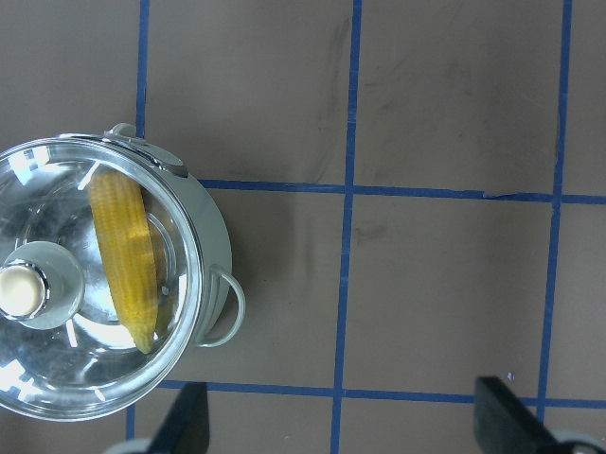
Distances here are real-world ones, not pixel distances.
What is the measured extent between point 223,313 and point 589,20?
533 mm

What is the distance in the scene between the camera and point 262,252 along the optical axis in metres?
0.509

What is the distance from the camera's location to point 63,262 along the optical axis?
0.345m

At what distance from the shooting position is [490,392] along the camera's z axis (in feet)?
0.438

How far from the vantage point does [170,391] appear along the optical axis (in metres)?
0.521

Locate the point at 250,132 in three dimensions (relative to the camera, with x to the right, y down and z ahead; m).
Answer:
(-0.067, -0.105, 0.503)

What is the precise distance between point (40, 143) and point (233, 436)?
38.2cm

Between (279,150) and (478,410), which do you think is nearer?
(478,410)

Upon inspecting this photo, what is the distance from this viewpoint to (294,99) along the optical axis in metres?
0.500

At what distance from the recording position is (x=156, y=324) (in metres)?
0.419

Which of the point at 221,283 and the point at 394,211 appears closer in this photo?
the point at 221,283

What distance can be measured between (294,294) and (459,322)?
19.5 centimetres

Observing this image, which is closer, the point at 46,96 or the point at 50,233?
the point at 50,233

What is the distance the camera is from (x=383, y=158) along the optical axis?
0.500 metres

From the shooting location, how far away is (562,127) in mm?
493

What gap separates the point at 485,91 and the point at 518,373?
32.8 cm

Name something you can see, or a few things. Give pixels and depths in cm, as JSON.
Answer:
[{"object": "corn", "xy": [127, 255], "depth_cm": 41.6}, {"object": "lid", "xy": [57, 369], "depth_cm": 41.8}]

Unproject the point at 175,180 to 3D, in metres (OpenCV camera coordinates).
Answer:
(-0.124, -0.041, 0.408)
